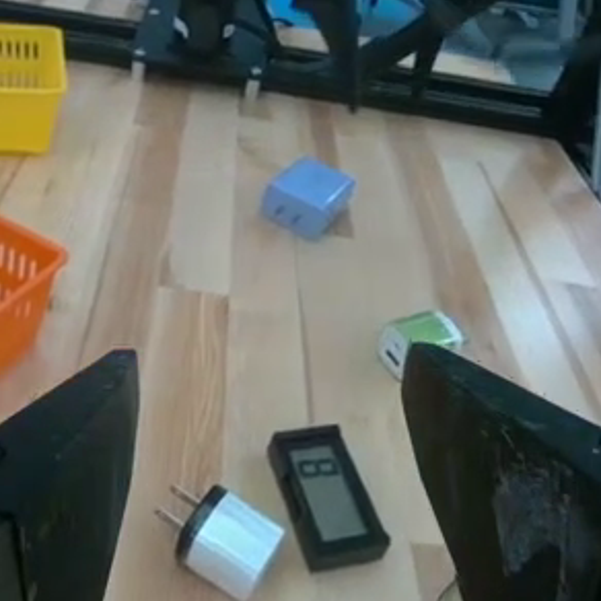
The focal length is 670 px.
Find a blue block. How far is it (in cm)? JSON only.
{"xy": [307, 194], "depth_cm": 46.0}
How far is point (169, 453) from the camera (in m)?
0.32
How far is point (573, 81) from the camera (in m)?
0.62
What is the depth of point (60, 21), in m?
0.66
